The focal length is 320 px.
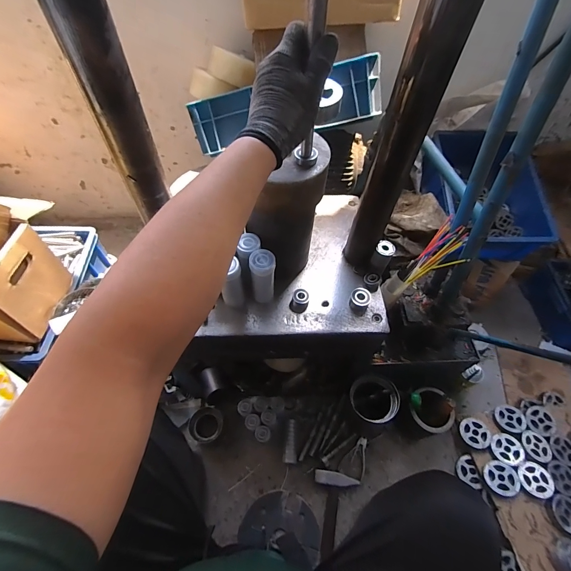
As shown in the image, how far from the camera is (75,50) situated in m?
0.34

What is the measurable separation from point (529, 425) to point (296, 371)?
66.3 centimetres

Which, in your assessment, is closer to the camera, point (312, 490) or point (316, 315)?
point (316, 315)

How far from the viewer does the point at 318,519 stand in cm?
79.3

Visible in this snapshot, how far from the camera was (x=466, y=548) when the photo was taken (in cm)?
42.6

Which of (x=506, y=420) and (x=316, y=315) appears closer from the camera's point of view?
(x=316, y=315)

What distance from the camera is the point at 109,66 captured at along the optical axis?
14.07 inches

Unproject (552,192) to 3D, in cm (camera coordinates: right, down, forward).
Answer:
(106.6, -37.2, 126.1)

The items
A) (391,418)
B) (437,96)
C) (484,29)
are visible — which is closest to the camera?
(437,96)

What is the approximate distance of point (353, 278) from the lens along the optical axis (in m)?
0.67

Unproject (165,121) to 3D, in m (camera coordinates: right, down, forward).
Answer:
(-0.385, -0.525, 1.013)

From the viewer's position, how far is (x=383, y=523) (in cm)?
45.5

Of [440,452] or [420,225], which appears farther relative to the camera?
[440,452]

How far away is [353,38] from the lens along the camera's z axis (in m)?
0.71

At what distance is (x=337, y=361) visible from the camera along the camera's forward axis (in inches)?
29.96

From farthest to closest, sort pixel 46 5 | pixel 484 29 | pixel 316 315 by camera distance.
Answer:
pixel 484 29, pixel 316 315, pixel 46 5

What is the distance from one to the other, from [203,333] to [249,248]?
18.4cm

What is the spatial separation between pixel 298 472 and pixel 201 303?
0.75m

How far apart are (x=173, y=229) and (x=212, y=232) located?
0.03 meters

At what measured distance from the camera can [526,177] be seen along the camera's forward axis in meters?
0.96

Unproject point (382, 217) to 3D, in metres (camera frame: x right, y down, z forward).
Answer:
(0.175, -0.124, 0.571)

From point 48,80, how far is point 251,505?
1.26 metres

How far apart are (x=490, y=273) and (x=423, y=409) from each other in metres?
0.52
